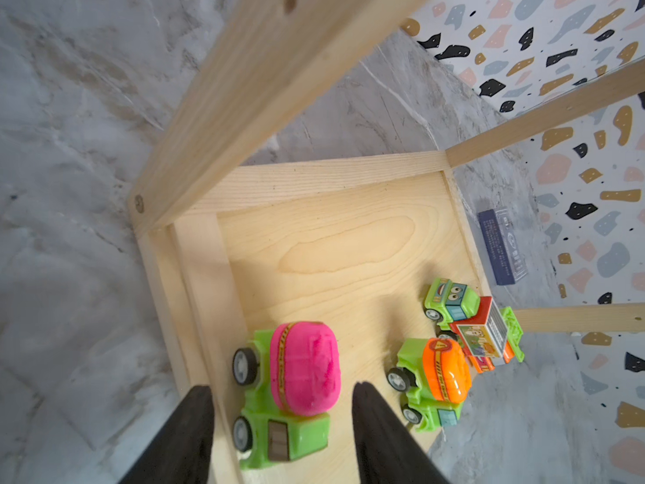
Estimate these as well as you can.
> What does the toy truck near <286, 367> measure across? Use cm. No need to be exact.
It measures about 3 cm.
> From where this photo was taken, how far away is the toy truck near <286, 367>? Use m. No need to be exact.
Roughly 0.10 m.
